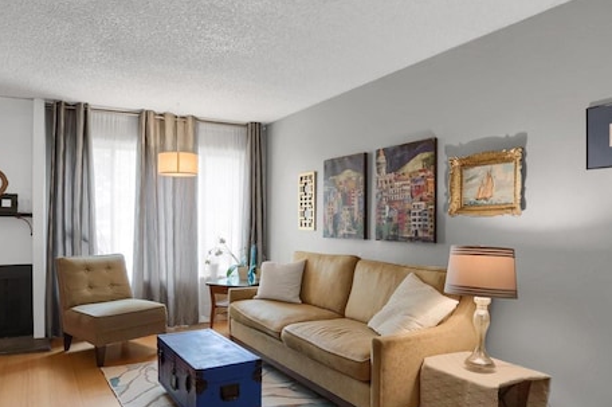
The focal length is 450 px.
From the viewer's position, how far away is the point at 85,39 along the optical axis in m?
3.09

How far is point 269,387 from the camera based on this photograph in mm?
3438

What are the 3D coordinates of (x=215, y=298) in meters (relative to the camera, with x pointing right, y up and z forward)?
(-1.09, -1.14, 5.22)

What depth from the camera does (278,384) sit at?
3501mm

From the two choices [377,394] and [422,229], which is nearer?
[377,394]

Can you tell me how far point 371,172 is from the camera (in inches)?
169

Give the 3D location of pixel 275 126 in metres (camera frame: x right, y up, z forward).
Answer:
(-0.41, 1.00, 5.89)

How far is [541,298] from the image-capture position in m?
2.89

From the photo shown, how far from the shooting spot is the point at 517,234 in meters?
3.02

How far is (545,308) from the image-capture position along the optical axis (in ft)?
9.41

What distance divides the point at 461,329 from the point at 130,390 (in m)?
2.42

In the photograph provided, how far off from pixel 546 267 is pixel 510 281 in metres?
0.48

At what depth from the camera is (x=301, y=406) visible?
3.10 meters

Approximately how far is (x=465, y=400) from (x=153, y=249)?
3.89 meters

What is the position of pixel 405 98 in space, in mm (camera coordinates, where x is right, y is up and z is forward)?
(830, 882, 3897)

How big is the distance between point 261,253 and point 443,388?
11.9 ft

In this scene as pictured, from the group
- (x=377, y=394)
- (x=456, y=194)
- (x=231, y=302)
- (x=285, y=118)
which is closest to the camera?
(x=377, y=394)

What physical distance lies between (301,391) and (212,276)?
221cm

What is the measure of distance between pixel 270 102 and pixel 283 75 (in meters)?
0.95

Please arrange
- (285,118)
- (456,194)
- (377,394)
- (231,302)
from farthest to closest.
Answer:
(285,118), (231,302), (456,194), (377,394)

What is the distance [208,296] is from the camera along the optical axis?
5628mm

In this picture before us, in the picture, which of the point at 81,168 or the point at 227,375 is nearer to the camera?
the point at 227,375

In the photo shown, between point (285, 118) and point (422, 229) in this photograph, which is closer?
point (422, 229)
